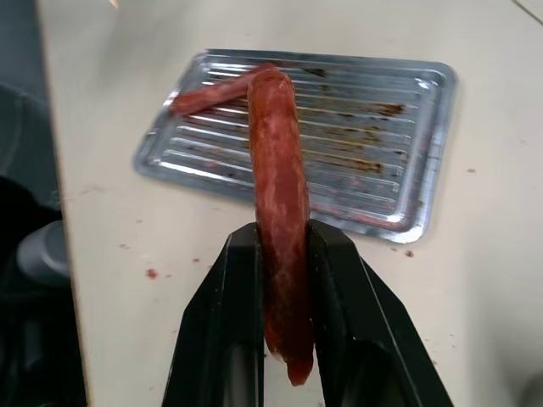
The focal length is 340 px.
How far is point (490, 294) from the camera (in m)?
0.19
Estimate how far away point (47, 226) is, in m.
0.43
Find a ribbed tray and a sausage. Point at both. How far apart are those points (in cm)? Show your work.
Ribbed tray: pixel (374, 114), depth: about 23.9 cm
Sausage: pixel (282, 199), depth: about 8.6 cm
Gap in the image plane: about 9.6 cm
Depth gap = 23.9 - 8.6 = 15.3 cm
Straight-line distance = sqrt(gap in the image plane^2 + depth gap^2) = sqrt(9.6^2 + 15.3^2) = 18.1 cm
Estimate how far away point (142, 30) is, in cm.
35.4
